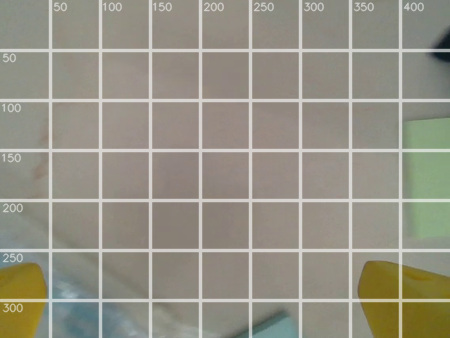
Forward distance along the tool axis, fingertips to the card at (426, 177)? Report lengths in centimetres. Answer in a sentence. The fingertips would draw even with the card at (426, 177) after a forward move of 11.2 cm.
